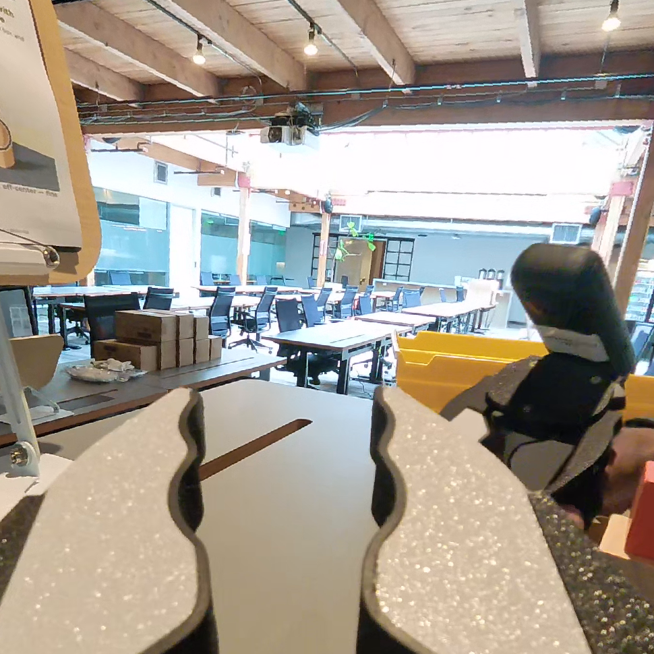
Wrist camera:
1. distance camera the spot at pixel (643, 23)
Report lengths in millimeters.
5310 millimeters
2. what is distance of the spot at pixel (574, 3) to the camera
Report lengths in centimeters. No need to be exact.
504 centimeters
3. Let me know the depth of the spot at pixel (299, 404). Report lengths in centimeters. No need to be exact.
69 centimeters
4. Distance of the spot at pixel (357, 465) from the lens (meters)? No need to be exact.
0.48 meters
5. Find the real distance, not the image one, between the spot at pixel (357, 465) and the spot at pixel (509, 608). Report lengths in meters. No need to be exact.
0.42 meters
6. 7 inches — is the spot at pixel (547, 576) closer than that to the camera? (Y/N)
Y
